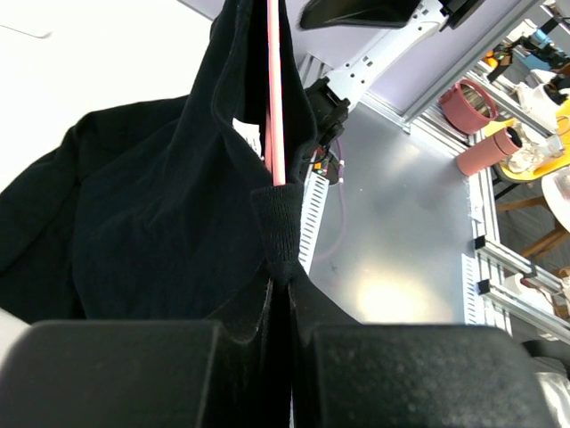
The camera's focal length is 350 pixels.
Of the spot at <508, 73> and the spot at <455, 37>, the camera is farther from the spot at <508, 73>.
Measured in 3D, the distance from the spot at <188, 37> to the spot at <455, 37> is 54.4 cm.
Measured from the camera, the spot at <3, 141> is 43.7 cm away.
